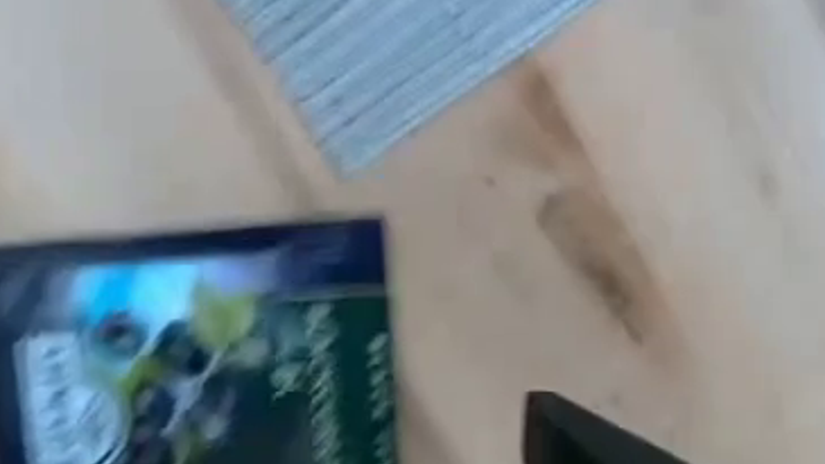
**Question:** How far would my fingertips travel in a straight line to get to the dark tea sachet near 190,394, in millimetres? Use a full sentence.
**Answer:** The dark tea sachet near 190,394 is located 49 mm from the end effector's fingertips.

